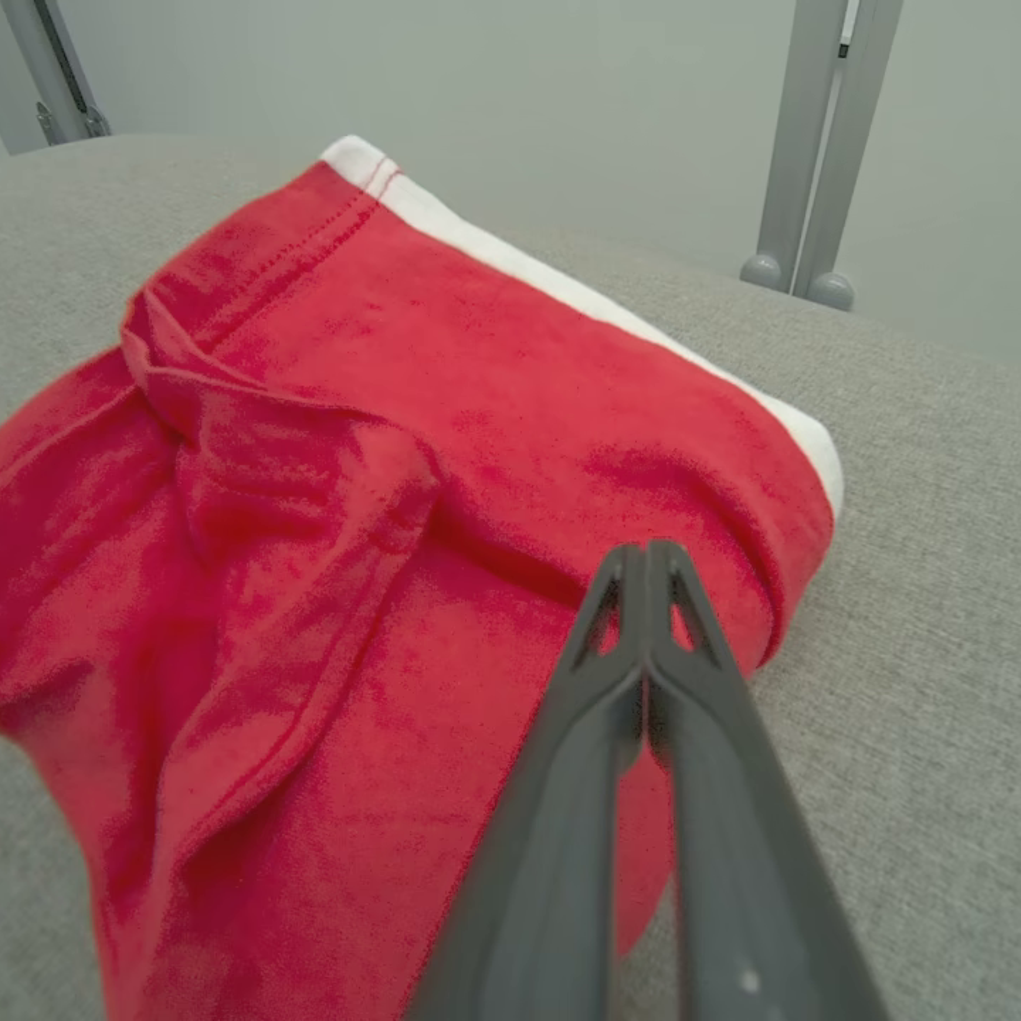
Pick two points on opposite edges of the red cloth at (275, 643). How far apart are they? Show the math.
Actual span: about 14.3 cm
Edges: (75, 834), (623, 313)
Span in pixels = sqrt((623 - 75)^2 + (834 - 313)^2) = 756 px
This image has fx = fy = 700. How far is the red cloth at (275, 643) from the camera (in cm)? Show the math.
Distance from the camera = focal length * actual span / span in pixels = 700 * 14.3 / 756 = 13.2 cm
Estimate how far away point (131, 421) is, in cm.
13.0
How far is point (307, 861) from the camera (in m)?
0.104
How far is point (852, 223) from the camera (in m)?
0.596
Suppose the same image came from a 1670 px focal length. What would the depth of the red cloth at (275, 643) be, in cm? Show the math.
Distance from the camera = focal length * actual span / span in pixels = 1670 * 14.3 / 756 = 31.6 cm
